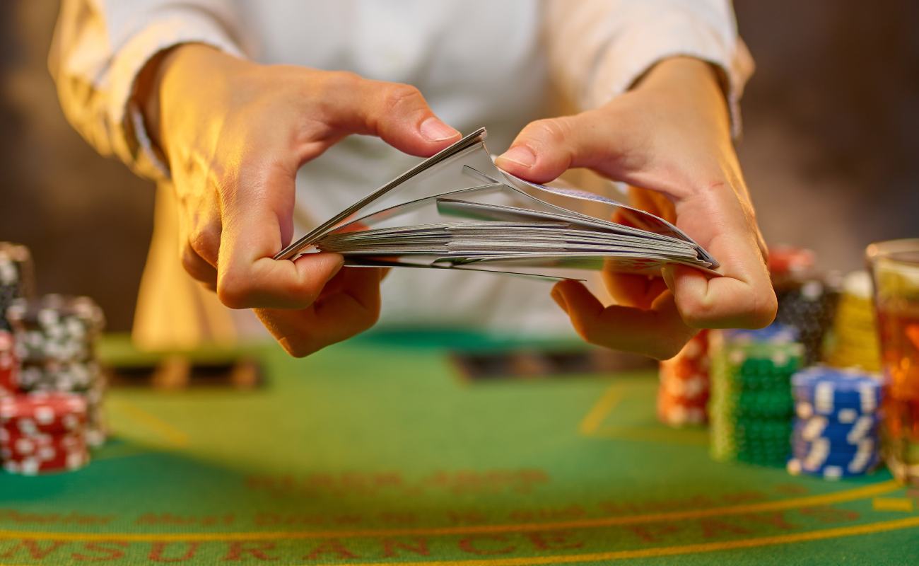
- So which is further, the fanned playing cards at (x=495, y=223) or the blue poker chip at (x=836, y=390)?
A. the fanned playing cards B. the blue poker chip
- B
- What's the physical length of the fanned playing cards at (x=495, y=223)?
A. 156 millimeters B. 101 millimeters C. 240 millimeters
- A
